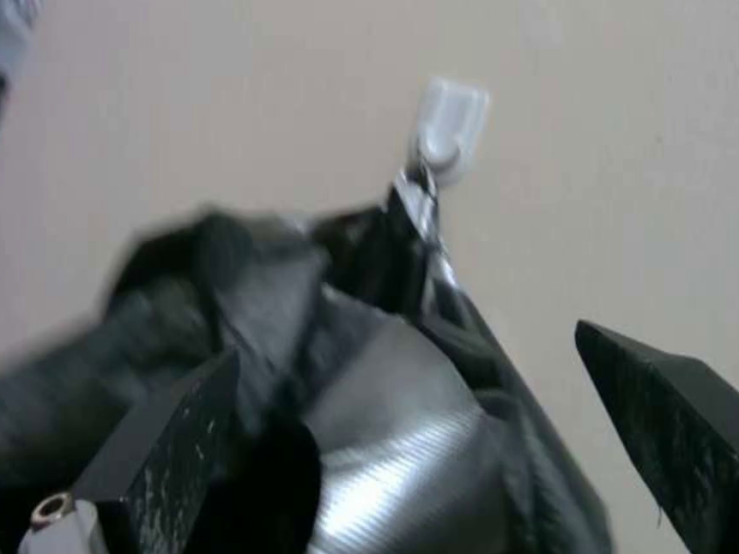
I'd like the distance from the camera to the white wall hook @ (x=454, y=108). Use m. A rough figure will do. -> Estimated at 0.27 m.
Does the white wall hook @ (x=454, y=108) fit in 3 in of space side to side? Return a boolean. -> True
